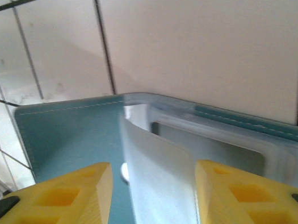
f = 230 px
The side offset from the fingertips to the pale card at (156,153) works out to 0.2 centimeters to the right.
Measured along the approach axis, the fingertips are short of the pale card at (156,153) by 1.3 centimeters.
